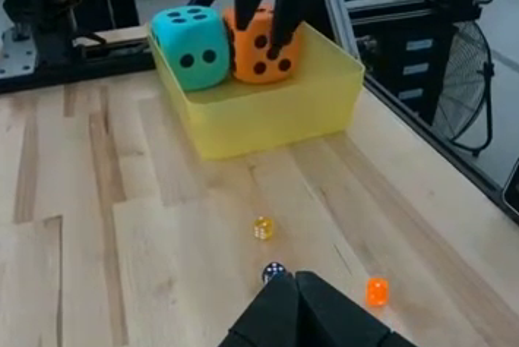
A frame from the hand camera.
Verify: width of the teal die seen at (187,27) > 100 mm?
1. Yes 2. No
2
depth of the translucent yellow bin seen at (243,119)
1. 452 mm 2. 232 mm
1
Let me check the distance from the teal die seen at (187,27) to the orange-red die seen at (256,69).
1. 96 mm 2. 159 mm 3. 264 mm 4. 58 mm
1
